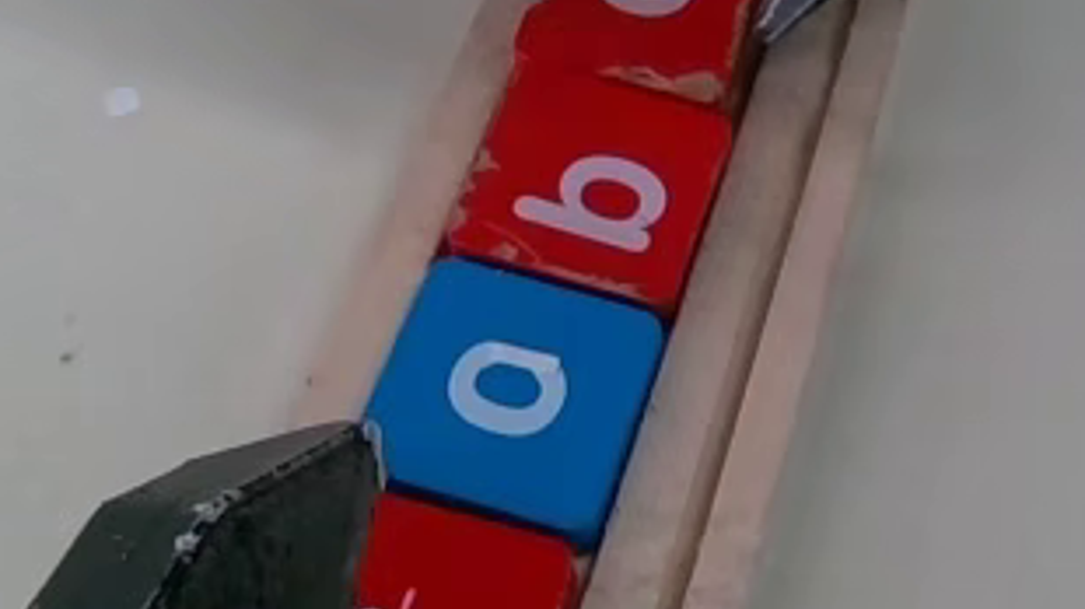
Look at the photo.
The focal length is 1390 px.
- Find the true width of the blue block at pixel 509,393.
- 3.2 centimeters
